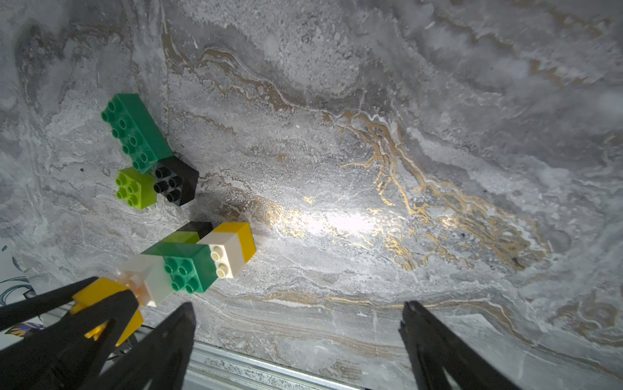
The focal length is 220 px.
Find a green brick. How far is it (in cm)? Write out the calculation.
Location: (126, 114)
Opposite edges: (120, 141), (152, 120)
Span in the image = sqrt((152 - 120)^2 + (141 - 120)^2) = 38 px
Actual span: about 3.6 cm
Depth = focal length * actual span / span in the image = 220 * 3.6 / 38 = 20.8 cm
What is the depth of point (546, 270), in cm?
14.0
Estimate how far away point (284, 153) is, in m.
0.18
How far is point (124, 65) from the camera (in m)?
0.20
